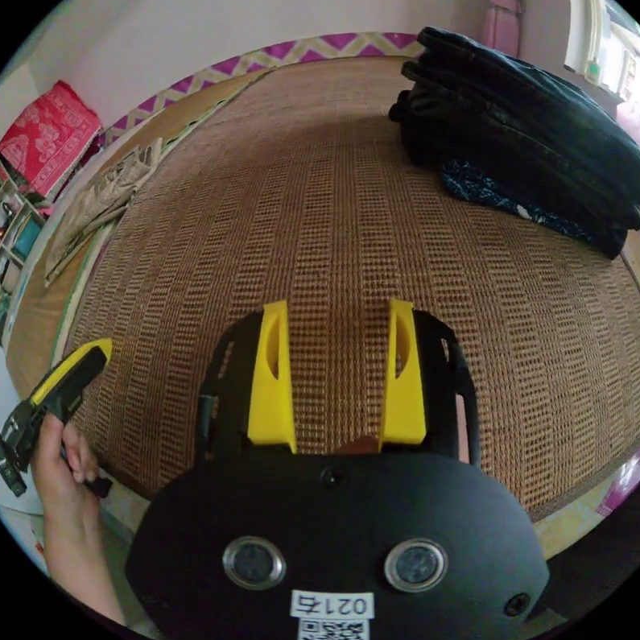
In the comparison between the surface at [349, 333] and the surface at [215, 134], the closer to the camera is the surface at [349, 333].
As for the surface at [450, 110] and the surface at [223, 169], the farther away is the surface at [223, 169].
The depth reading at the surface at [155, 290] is 29.0 cm.
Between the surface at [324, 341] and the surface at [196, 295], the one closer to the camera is the surface at [324, 341].
